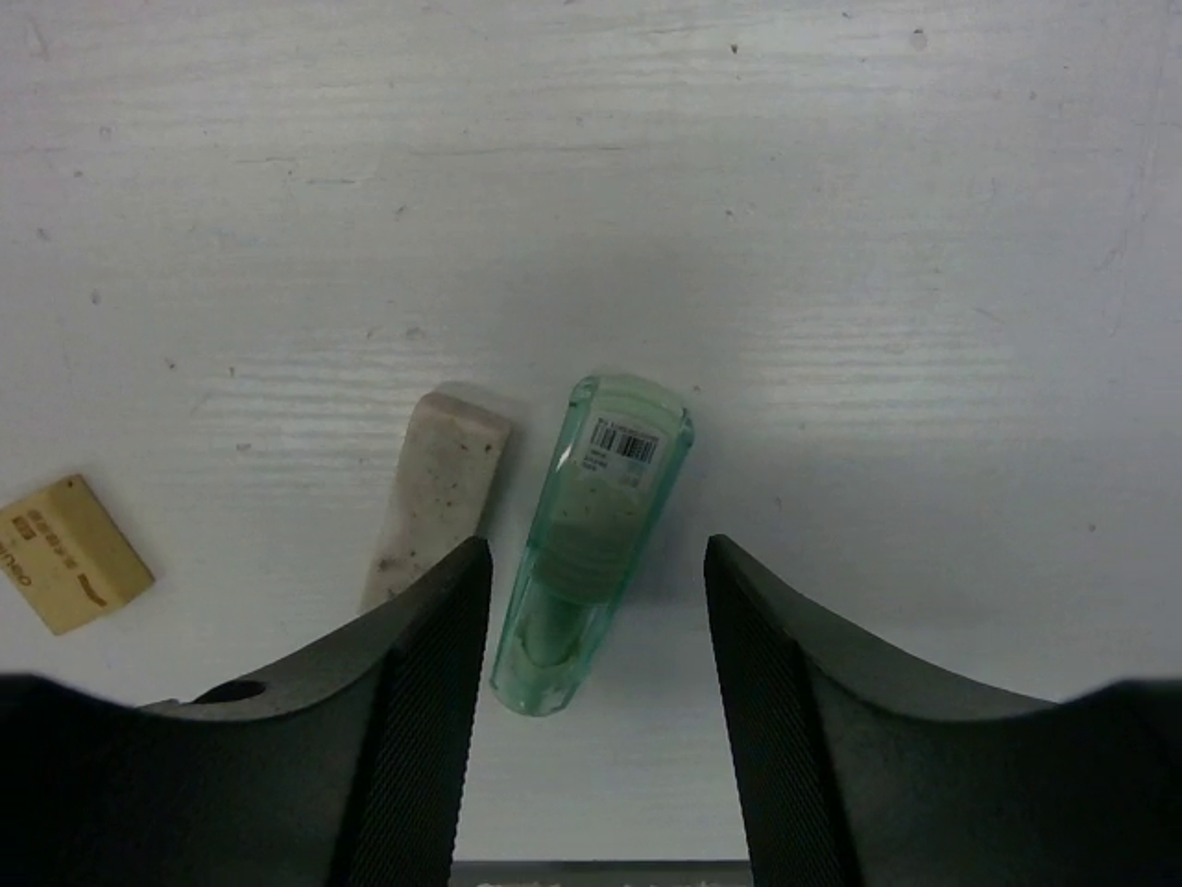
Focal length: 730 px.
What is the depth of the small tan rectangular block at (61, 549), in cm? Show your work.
Real size ≈ 3.1 cm
Edges: (25, 499), (105, 612)
Size in pixels = sqrt((105 - 25)^2 + (612 - 499)^2) = 138 px
Depth = focal length * real size / size in pixels = 730 * 3.1 / 138 = 16.4 cm
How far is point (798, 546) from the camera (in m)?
0.17
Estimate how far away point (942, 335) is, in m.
0.15
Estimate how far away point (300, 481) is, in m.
0.17
